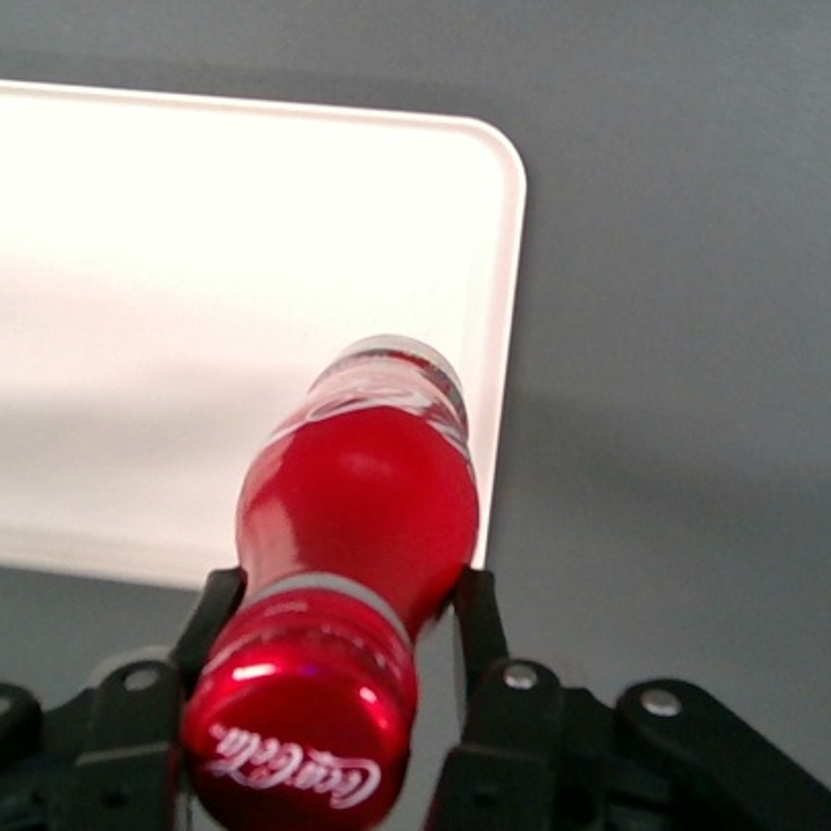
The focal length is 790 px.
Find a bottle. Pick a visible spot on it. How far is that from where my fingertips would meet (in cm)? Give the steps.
Where the fingertips would meet: at (340, 611), depth ≈ 15.5 cm
Bottle: at (361, 512), depth ≈ 14.8 cm
Forward = object depth - fingertip depth = 14.8 - 15.5 = -0.7 cm
Right of the fingertips ≈ 0.4 cm
Down from the fingertips ≈ -2.1 cm
Total distance = √(forward² + right² + down²) = √((-0.7)² + 0.4² + (-2.1)²) = 2.2 cm
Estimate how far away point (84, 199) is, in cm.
43.5
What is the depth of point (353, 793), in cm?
10.0
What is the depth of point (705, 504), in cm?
43.8
